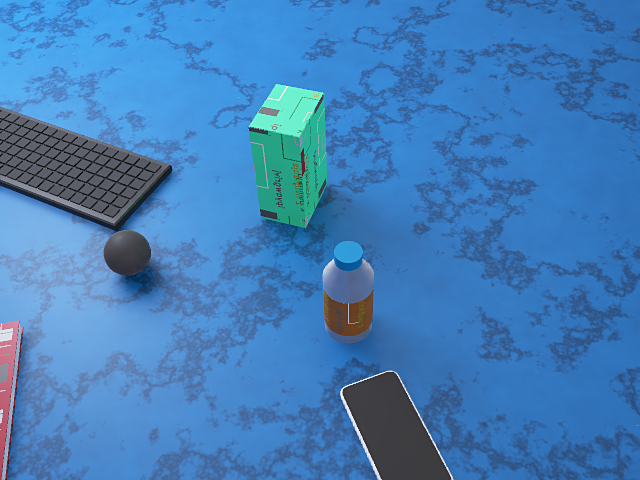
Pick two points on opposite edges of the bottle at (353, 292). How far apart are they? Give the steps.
Actual size ≈ 5.3 cm
Edge pixels: (323, 292), (373, 292)
Apparent size = 373 − 323 = 50 px
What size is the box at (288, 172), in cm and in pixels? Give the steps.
Actual size ≈ 17.8 cm
Edge pixels: (286, 86), (290, 224)
Apparent size = √((290 − 286)² + (224 − 86)²) = 138 px
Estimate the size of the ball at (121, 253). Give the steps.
Actual size ≈ 5.4 cm
Edge pixels: (104, 253), (150, 253)
Apparent size = 150 − 104 = 46 px
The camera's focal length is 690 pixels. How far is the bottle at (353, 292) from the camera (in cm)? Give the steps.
Distance = focal length × actual size ÷ apparent size = 690 × 5.3 ÷ 50 = 73.1 cm
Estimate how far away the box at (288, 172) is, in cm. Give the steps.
Distance = focal length × actual size ÷ apparent size = 690 × 17.8 ÷ 138 = 89.0 cm
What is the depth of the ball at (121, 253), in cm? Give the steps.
Distance = focal length × actual size ÷ apparent size = 690 × 5.4 ÷ 46 = 81.0 cm
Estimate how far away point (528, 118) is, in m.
1.05
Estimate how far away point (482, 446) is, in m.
0.70
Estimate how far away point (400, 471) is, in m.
0.68
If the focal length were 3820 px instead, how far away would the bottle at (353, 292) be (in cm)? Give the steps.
Distance = focal length × actual size ÷ apparent size = 3820 × 5.3 ÷ 50 = 404.9 cm
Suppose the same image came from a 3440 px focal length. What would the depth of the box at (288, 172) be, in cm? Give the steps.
Distance = focal length × actual size ÷ apparent size = 3440 × 17.8 ÷ 138 = 443.7 cm
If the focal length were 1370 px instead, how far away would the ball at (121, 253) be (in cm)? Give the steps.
Distance = focal length × actual size ÷ apparent size = 1370 × 5.4 ÷ 46 = 160.8 cm
